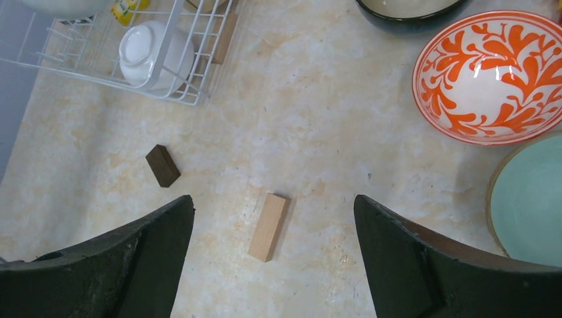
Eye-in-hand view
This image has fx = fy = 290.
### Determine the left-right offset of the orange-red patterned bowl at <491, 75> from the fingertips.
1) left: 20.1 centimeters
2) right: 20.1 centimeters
2)

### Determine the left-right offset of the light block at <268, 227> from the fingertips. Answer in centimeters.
Left: 1.0 centimeters

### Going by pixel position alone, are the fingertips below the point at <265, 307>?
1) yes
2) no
2)

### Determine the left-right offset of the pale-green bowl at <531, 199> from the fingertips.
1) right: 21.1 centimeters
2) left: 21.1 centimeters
1)

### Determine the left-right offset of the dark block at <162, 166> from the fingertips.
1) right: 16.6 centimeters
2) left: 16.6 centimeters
2)

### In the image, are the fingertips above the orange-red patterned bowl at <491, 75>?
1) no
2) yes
1)

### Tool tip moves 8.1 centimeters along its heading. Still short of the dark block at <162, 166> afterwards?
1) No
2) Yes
2)

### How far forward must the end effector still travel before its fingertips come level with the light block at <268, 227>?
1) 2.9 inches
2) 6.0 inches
1)

